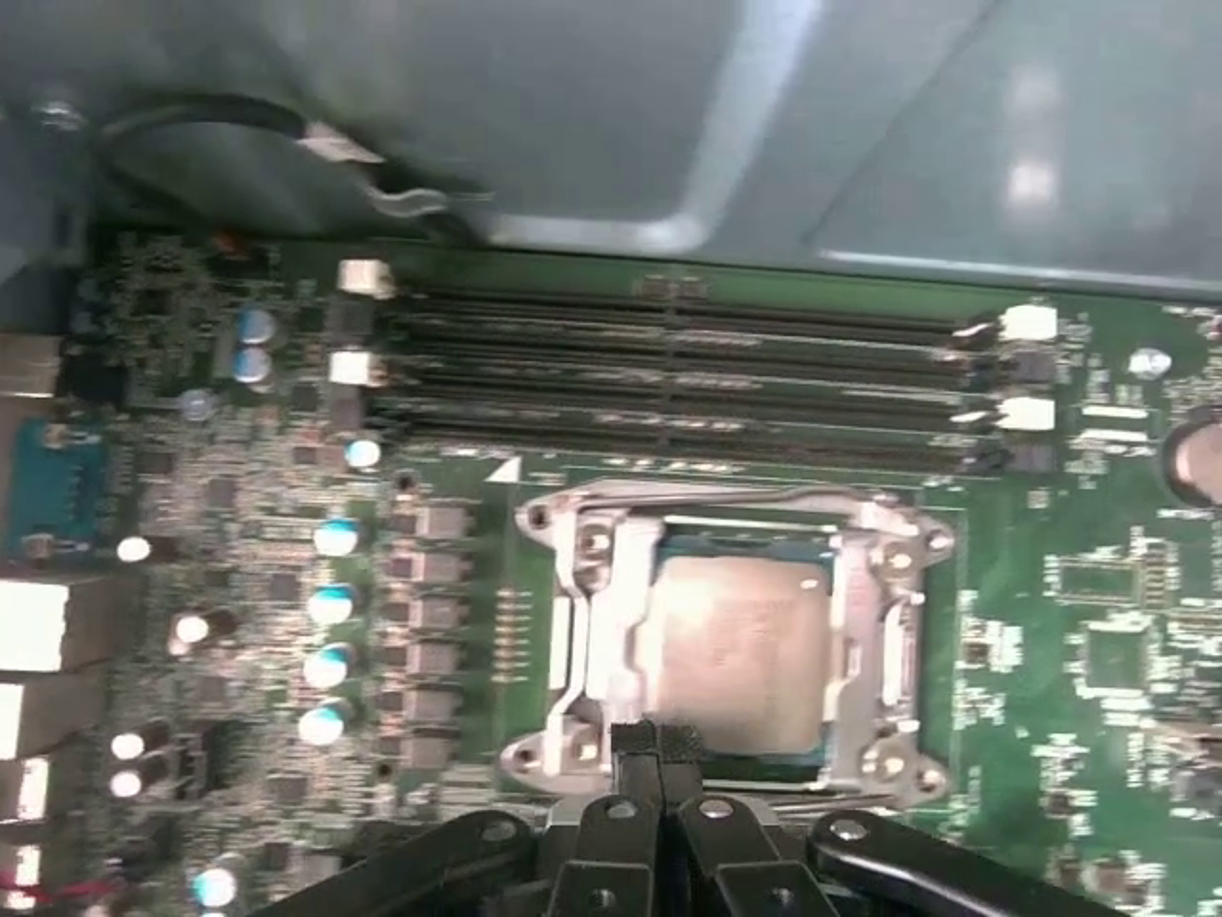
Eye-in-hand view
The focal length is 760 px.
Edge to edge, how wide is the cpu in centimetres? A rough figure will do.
4
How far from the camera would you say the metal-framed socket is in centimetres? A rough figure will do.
18
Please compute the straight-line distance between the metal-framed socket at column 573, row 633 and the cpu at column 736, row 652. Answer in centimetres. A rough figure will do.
4
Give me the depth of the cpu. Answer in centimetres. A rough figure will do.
17
